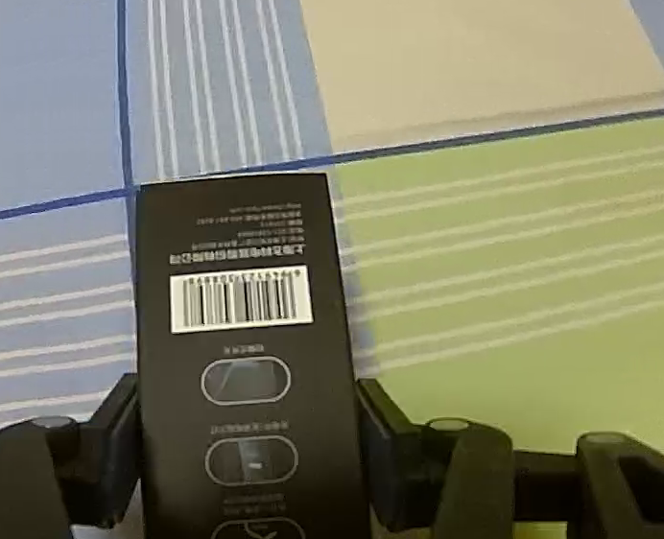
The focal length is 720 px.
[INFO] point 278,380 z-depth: 14.1 cm.
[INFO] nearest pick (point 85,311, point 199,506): Point 199,506.
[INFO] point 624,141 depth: 25.4 cm.
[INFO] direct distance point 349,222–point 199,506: 12.8 cm.
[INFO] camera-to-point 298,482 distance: 13.4 cm.
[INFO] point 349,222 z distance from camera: 23.8 cm.
